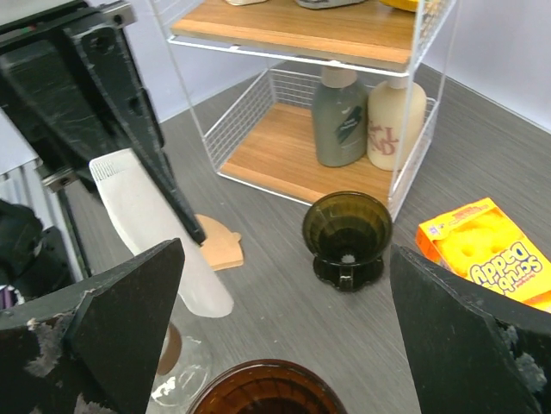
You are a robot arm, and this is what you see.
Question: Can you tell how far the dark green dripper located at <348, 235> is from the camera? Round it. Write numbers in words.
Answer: forty-nine centimetres

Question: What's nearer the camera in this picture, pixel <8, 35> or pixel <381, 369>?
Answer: pixel <8, 35>

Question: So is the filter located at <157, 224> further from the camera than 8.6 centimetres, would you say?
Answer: yes

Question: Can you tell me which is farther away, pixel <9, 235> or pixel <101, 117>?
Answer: pixel <9, 235>

